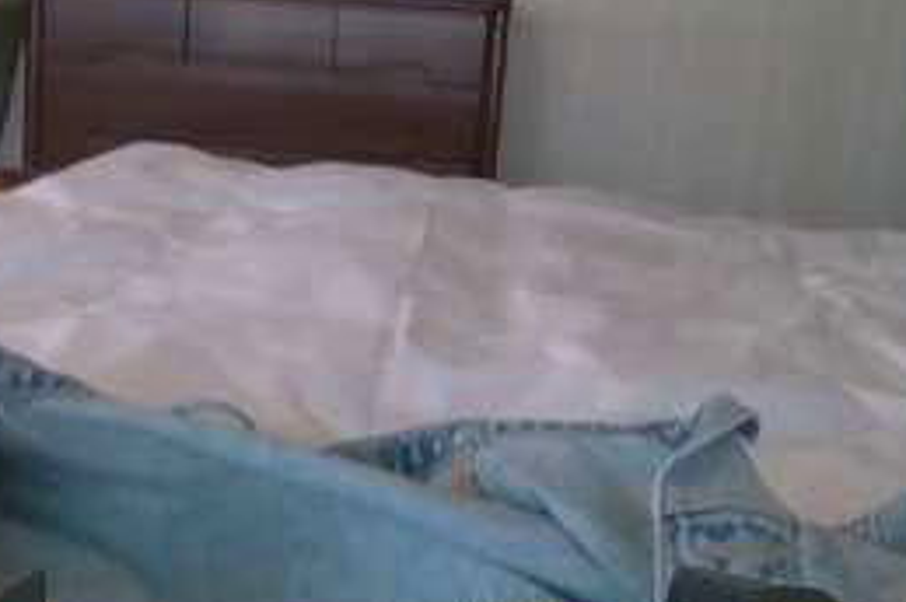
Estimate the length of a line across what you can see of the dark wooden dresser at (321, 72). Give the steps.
Actual size ≈ 113.6 cm
Edge pixels: (28, 68), (500, 76)
Size in the image = √((500 - 28)² + (76 - 68)²) = 472 px
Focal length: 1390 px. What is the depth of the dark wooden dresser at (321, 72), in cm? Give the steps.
Depth = focal length × actual size / size in the image = 1390 × 113.6 / 472 = 334.5 cm
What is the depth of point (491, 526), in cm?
53.8
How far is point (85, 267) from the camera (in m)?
1.14
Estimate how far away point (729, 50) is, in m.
3.61
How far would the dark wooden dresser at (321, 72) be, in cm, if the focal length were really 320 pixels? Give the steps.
Depth = focal length × actual size / size in the image = 320 × 113.6 / 472 = 77.0 cm
